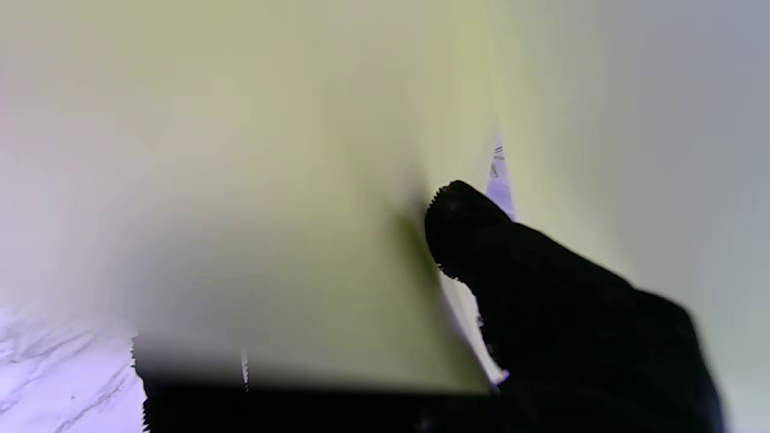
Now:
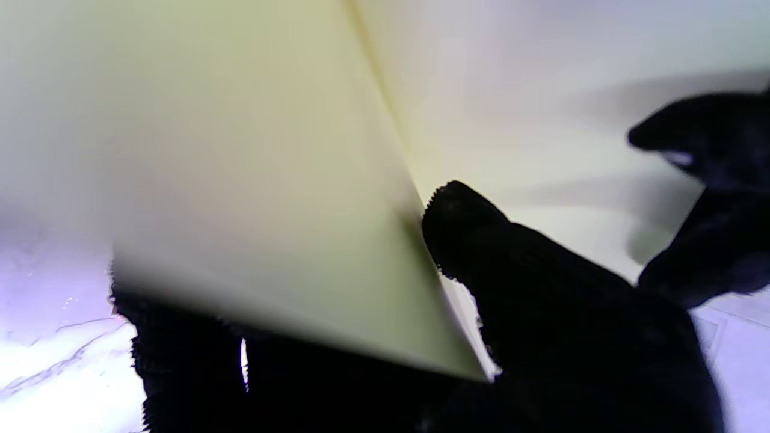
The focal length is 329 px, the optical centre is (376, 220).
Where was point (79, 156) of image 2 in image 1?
out of view
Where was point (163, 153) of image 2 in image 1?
out of view
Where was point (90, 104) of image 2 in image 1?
out of view
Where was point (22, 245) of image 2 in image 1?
out of view
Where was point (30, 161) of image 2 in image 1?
out of view
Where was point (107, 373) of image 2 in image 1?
out of view
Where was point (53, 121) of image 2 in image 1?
out of view
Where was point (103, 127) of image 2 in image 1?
out of view
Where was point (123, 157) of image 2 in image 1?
out of view
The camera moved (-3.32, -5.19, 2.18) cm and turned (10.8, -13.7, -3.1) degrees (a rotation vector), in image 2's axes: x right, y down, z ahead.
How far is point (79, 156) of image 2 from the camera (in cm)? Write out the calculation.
Same point in image 1: out of view, so can't triangulate
Estimated depth: about 9.5 cm
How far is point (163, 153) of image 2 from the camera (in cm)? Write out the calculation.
Same point in image 1: out of view, so can't triangulate
Estimated depth: about 9.8 cm
